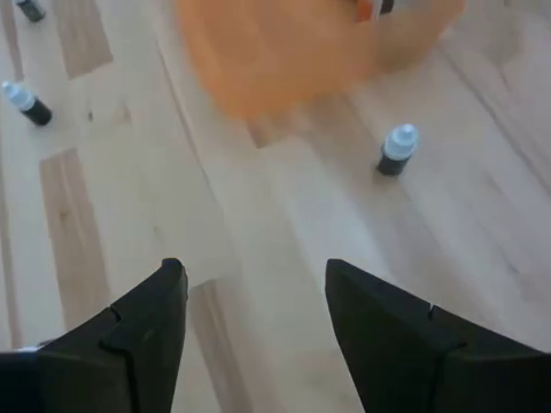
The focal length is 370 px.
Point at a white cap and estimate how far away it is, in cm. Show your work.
Position in the image: (402, 139)
Opposite edges: (393, 160), (410, 125)
Apparent size = √((410 - 393)² + (160 - 125)²) = 39 px
Actual size ≈ 2.3 cm
Distance from the camera = focal length · actual size / apparent size = 370 · 2.3 / 39 = 21.8 cm
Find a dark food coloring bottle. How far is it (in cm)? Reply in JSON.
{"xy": [20, 96], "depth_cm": 30.1}
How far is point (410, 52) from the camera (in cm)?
27.0
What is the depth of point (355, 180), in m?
0.259
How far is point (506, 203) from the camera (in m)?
0.233
